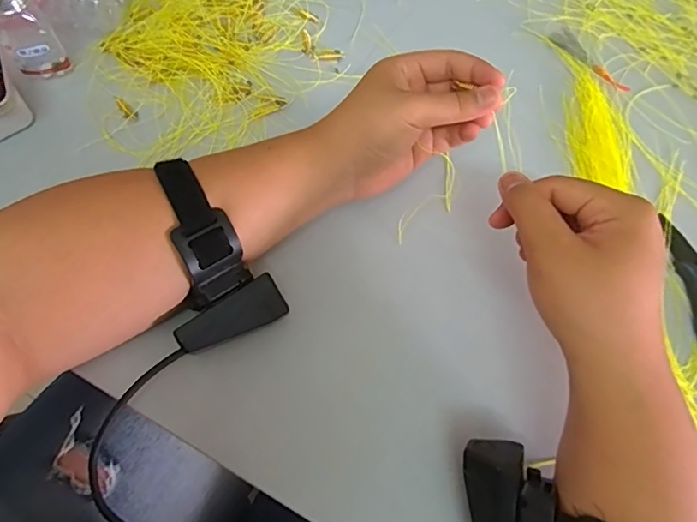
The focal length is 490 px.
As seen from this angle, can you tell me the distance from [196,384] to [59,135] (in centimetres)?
23.4

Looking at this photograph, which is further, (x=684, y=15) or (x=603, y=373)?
(x=684, y=15)

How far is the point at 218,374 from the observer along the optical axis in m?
0.335

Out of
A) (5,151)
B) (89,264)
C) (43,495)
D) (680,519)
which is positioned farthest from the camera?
(43,495)

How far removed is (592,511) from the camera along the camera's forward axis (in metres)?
0.255

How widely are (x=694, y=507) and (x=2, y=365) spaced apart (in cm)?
35.1

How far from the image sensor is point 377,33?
0.440m

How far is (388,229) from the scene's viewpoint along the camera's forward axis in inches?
14.38

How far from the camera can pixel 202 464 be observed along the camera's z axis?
0.496 meters

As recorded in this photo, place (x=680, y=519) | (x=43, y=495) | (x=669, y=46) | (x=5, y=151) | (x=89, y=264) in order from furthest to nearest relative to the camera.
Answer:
1. (x=669, y=46)
2. (x=43, y=495)
3. (x=5, y=151)
4. (x=89, y=264)
5. (x=680, y=519)

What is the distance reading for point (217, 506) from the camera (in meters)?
0.492

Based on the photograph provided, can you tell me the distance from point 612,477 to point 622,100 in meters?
0.329

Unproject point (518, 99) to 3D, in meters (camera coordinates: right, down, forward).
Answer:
(0.149, -0.146, 0.433)

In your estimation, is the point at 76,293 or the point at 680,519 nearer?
the point at 680,519

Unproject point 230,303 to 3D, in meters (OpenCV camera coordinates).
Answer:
(-0.075, 0.026, 0.305)

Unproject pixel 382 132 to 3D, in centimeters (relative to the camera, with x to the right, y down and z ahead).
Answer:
(2.0, -8.2, 30.2)

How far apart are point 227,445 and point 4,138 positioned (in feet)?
0.966

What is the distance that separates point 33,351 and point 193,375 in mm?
97

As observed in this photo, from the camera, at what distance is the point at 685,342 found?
367 mm

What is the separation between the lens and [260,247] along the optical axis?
0.318m

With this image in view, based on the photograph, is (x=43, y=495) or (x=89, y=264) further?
(x=43, y=495)

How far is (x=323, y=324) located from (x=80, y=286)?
0.163 m

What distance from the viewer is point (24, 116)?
35.6 centimetres
